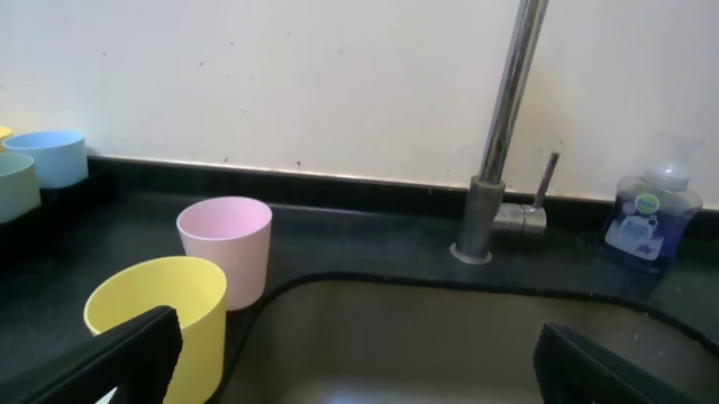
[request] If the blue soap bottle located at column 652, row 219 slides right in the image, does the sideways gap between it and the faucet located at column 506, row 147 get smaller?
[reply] no
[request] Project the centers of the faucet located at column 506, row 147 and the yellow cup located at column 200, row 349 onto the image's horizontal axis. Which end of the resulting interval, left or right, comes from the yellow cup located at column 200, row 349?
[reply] left
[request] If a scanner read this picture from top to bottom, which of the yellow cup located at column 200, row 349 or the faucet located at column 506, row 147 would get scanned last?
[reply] the yellow cup
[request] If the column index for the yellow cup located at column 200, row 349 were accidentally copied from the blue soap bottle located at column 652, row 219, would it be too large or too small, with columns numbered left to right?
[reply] too large
